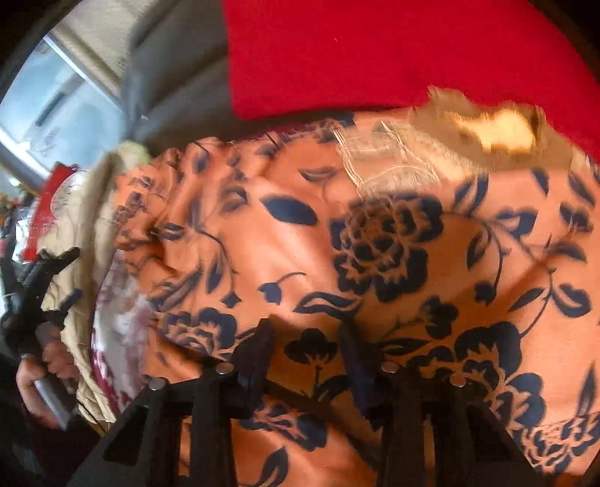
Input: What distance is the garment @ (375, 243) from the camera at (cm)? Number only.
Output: 10.6
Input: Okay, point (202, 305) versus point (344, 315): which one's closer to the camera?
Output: point (344, 315)
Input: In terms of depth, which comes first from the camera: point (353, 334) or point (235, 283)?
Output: point (353, 334)
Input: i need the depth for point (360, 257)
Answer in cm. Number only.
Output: 10.8
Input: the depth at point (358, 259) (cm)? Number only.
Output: 10.9
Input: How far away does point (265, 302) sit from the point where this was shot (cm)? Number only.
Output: 11.9
